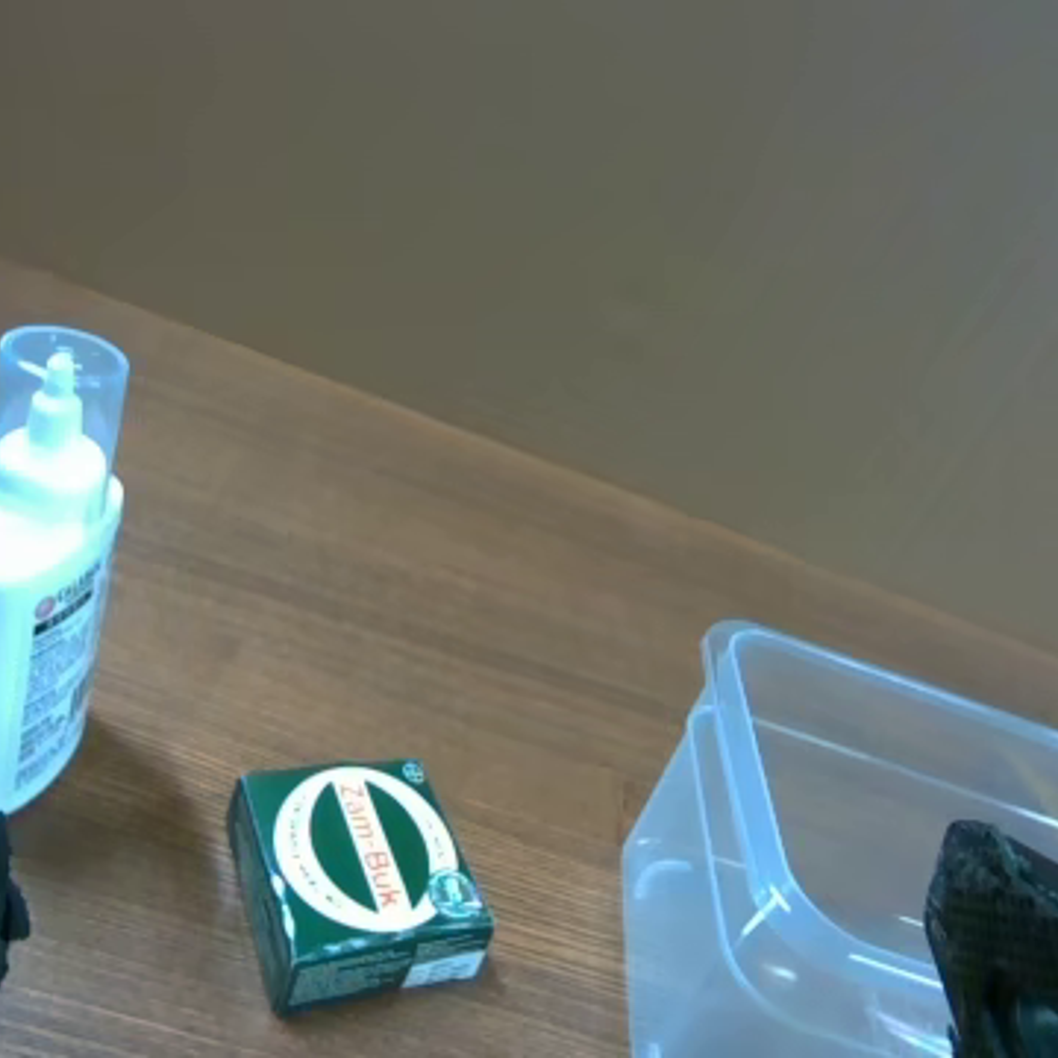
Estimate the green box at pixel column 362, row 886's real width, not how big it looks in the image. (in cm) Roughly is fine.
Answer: 6 cm, roughly.
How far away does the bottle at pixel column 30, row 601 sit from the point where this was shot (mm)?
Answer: Maybe 232 mm.
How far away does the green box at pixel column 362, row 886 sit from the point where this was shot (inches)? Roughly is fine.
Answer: 10 in.
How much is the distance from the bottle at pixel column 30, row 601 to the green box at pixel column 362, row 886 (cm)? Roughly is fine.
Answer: Best guess: 12 cm.
